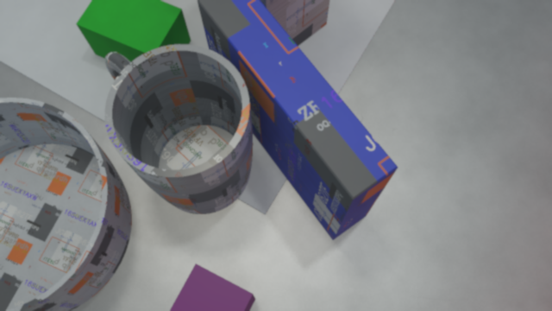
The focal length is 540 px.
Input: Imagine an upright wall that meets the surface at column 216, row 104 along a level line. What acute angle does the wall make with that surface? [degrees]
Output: 3°
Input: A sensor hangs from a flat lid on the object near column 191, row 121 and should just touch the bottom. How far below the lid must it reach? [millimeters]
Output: 104 mm
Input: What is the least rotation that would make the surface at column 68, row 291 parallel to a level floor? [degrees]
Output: 89°
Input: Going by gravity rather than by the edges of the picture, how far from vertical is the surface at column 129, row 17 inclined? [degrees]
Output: 90°
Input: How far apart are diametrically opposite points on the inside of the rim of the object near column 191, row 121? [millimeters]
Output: 74 mm
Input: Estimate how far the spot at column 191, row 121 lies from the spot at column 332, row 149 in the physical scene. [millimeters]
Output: 152 mm
